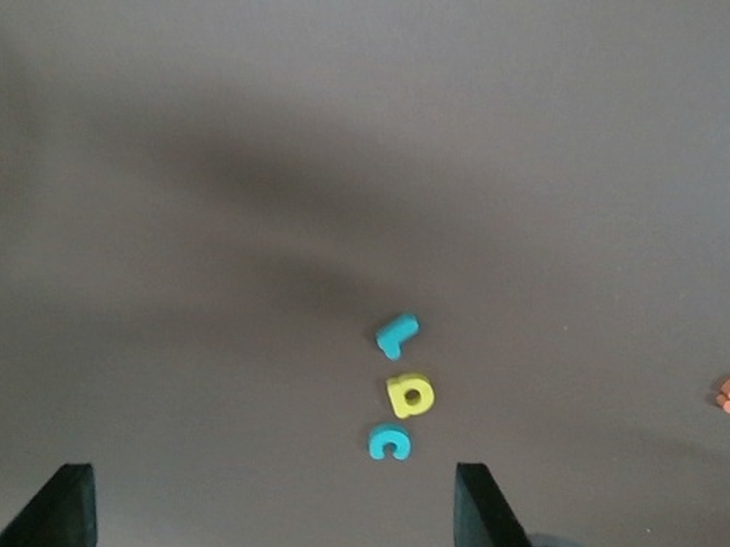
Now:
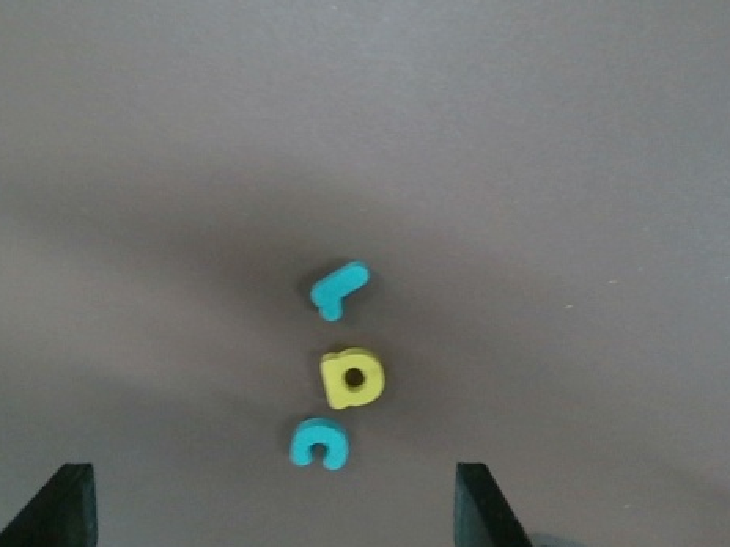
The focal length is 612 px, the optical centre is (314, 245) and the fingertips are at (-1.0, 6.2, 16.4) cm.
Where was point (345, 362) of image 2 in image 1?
[404, 385]
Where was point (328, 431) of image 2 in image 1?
[395, 433]
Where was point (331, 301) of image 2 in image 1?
[392, 345]
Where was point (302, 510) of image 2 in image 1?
[379, 489]
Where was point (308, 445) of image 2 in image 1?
[381, 444]
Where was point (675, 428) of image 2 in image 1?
[647, 403]
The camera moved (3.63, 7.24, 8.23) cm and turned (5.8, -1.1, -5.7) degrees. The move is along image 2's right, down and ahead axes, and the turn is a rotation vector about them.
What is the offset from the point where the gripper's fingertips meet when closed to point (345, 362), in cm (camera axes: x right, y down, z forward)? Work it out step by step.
Same point in image 1: (404, 385)
Lens distortion: small
With the camera's turn undone = (404, 385) rotated by (-5.8, 1.1, 5.7) degrees = (401, 462)
Disparity in y = 462 - 362 = 100 px
Pixels from centre = 462 - 245 = 217 px
Depth = (focal length × move down - pixels from centre × move ahead) / disparity = (612 × 7.24 - 217 × 8.23) / 100 = (4430.88 - 1785.91) / 100 = 2644.97 / 100 = 26.4 cm
Right of the camera = (x - centre x) × depth / focal length = (345 - 314) × 26.4 / 612 = 1.3 cm
Down from the camera = (y - centre y) × depth / focal length = (362 - 245) × 26.4 / 612 = 5.0 cm
From the fingertips = (right, down, depth) - fingertips = (1.3, 5.0, 26.4) - (-1.0, 6.2, 16.4) = (2.3, -1.2, 10.0) cm
Between the fingers? no
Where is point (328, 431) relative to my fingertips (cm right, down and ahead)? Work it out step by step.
Same point in image 1: (395, 433)
Lens distortion: small
With the camera's turn undone = (395, 433) rotated by (-5.8, 1.1, 5.7) degrees = (387, 512)
Disparity in y = 512 - 431 = 81 px
Pixels from centre = 512 - 245 = 267 px
Depth = (focal length × move down - pixels from centre × move ahead) / disparity = (612 × 7.24 - 267 × 8.23) / 81 = (4430.88 - 2197.41) / 81 = 2233.47 / 81 = 27.6 cm
Right of the camera = (x - centre x) × depth / focal length = (328 - 314) × 27.6 / 612 = 0.6 cm
Down from the camera = (y - centre y) × depth / focal length = (431 - 245) × 27.6 / 612 = 8.4 cm
From the fingertips = (right, down, depth) - fingertips = (0.6, 8.4, 27.6) - (-1.0, 6.2, 16.4) = (1.6, 2.2, 11.2) cm
Between the fingers? no
